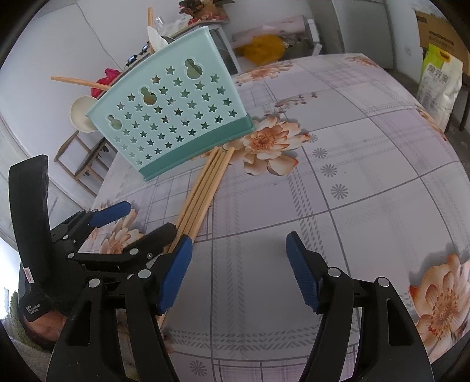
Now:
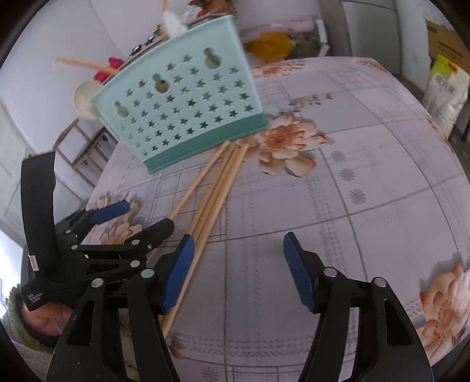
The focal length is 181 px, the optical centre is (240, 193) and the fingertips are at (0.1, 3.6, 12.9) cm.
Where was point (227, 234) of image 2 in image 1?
[213, 233]
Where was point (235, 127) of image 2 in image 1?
[222, 131]
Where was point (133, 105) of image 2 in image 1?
[125, 117]
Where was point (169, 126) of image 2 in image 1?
[160, 135]
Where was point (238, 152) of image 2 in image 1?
[224, 156]
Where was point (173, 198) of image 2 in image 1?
[166, 202]
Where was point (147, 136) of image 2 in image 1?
[140, 146]
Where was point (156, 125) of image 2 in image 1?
[148, 134]
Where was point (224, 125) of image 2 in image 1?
[211, 131]
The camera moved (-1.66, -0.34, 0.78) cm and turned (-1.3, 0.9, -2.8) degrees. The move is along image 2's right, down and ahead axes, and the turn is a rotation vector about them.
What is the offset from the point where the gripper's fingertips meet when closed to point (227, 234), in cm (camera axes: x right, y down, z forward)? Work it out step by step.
Match in image 1: (213, 233)
Lens distortion: small
Without the rotation = (213, 233) rotated by (1.3, -0.9, 2.8) degrees = (208, 227)
Parallax in x = 208 − 227 = -19 px
Pixels from centre = 208 − 240 = -32 px
Depth = (focal length × move right − pixels from centre × move ahead) / parallax = (181 × (-1.66) − (-32) × 0.78) / (-19) = (-300.46 − (-24.96)) / (-19) = -275.5 / (-19) = 14.5 cm
Right of the camera = (x − centre x) × depth / focal length = (227 − 240) × 14.5 / 181 = -1.0 cm
Down from the camera = (y − centre y) × depth / focal length = (234 − 193) × 14.5 / 181 = 3.3 cm
From the fingertips = (right, down, depth) − fingertips = (-1.0, 3.3, 14.5) − (0.1, 3.6, 12.9) = (-1.1, -0.3, 1.6) cm
Would closing now pinch that exact spot? no
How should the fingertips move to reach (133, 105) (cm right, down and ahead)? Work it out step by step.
Match in image 1: (125, 117)
Lens distortion: too large to triangulate
Depth by eye ≈ 16.0 cm
Right of the camera ≈ -12.1 cm
Down from the camera ≈ -9.9 cm
From the fingertips = (right, down, depth) − fingertips = (-12.1, -9.9, 16.0) − (0.1, 3.6, 12.9) = (-12.2, -13.5, 3.1) cm
Would closing now pinch that exact spot? no
